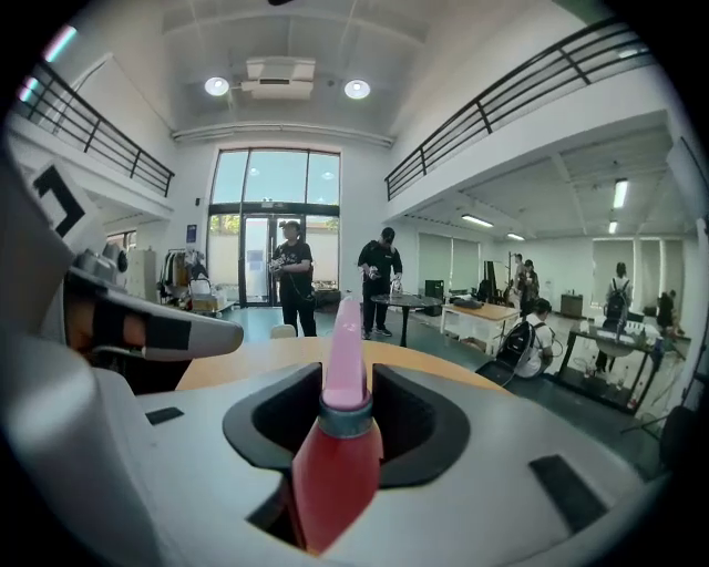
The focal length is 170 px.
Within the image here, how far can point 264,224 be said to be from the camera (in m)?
3.315

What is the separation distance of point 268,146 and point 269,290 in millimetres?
3403

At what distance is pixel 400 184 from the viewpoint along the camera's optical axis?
10.505 ft

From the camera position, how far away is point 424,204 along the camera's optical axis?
2.555 meters

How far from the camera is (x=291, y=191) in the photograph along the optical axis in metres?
3.364

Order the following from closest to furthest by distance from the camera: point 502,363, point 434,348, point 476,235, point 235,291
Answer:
point 502,363, point 434,348, point 235,291, point 476,235

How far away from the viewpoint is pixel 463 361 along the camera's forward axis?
148.2 cm

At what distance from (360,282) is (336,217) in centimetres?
160.2

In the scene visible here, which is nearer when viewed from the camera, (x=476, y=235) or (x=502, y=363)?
(x=502, y=363)

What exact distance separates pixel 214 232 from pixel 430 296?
5275 millimetres

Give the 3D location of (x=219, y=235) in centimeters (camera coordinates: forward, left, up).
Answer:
(306.3, 297.6, 104.3)

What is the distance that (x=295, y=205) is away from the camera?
11.151 ft

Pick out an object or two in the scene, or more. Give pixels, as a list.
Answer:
- bottle [334, 464]

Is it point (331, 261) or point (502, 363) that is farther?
point (331, 261)

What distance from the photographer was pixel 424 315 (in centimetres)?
382.8

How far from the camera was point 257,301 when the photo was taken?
11.336 feet

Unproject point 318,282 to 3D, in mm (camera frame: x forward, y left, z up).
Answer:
(3733, 805, -17)

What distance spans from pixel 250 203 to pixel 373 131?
3358 mm
